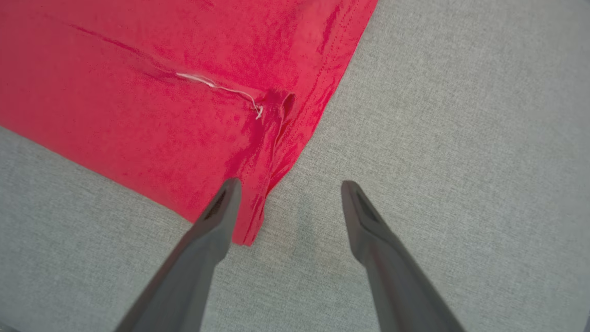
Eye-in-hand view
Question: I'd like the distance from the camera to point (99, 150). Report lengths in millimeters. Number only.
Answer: 167

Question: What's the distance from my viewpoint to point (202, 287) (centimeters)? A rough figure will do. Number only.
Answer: 7

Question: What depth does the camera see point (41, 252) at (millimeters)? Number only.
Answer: 169

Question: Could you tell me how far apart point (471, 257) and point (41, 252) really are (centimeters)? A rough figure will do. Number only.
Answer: 32

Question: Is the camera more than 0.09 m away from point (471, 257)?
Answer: Yes.

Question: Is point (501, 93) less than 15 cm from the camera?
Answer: No.

